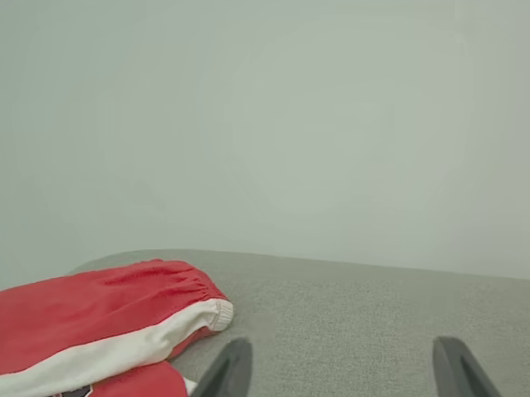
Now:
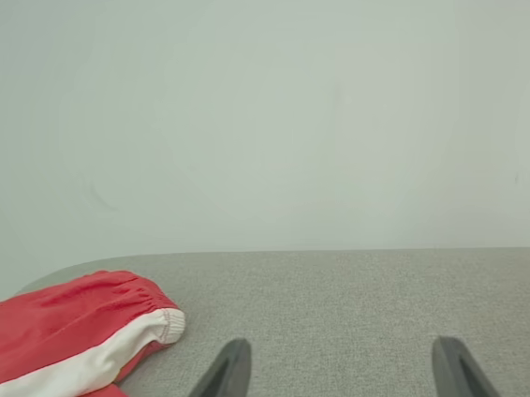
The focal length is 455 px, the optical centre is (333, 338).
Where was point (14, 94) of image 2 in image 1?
[89, 88]
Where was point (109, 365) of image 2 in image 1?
[164, 343]
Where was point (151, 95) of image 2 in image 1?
[215, 103]
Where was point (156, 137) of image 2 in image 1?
[215, 142]
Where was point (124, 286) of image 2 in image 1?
[181, 275]
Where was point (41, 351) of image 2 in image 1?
[106, 323]
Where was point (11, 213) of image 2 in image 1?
[70, 198]
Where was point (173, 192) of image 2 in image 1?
[223, 194]
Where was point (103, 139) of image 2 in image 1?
[165, 139]
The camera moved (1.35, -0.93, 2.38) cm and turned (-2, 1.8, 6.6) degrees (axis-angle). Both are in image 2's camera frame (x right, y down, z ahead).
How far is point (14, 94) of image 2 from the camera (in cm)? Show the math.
Same point in image 1: (89, 88)
Lens distortion: too large to triangulate
Depth by eye ≈ 52.2 cm
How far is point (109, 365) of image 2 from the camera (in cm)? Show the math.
Same point in image 1: (164, 343)
Lens distortion: small
Corrected for the turn = (164, 343) rotated by (2, -1.8, -6.6) degrees = (148, 348)
Parallax in x = 148 − 109 = 39 px
Pixels from centre = 148 − 333 = -185 px
Depth = (focal length × move right − pixels from centre × move ahead) ÷ parallax = (455 × 1.35 − (-185) × 2.38) ÷ 39 = (614.25 − (-440.3)) ÷ 39 = 1054.55 ÷ 39 = 27.0 cm
